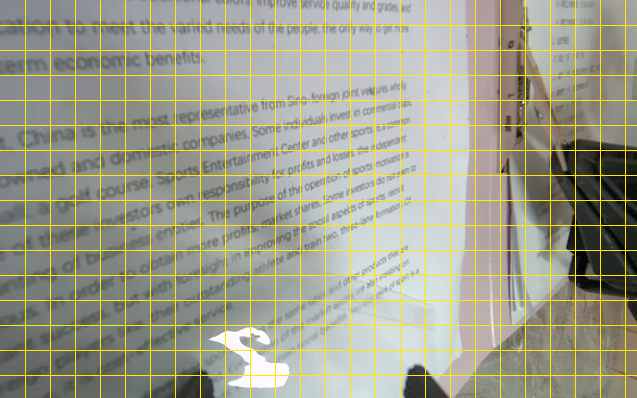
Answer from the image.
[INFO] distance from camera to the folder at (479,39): 15.9 cm
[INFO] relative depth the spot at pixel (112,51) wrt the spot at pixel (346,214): -5.0 cm
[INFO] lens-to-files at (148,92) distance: 7.6 cm
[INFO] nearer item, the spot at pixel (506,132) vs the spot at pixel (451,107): The spot at pixel (451,107)
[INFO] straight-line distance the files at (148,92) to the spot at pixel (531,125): 20.7 cm
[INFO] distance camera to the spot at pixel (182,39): 7.9 cm
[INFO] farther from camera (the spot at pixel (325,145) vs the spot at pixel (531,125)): The spot at pixel (531,125)
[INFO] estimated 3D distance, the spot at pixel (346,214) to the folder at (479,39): 10.6 cm
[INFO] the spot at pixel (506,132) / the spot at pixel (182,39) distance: 16.9 cm
